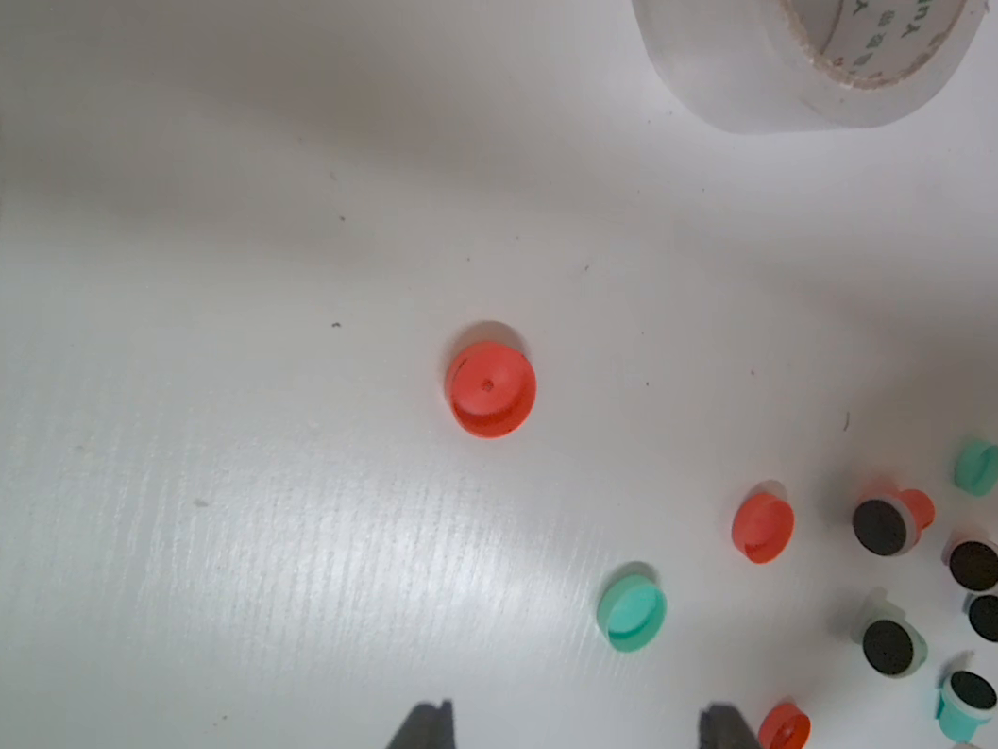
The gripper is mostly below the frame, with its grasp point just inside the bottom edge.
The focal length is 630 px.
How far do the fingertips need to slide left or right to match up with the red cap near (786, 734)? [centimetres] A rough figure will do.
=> 10cm right.
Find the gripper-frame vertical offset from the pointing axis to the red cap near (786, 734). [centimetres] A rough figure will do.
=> The gripper should go 19cm down.
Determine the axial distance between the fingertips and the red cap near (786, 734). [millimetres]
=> Around 135mm to go.
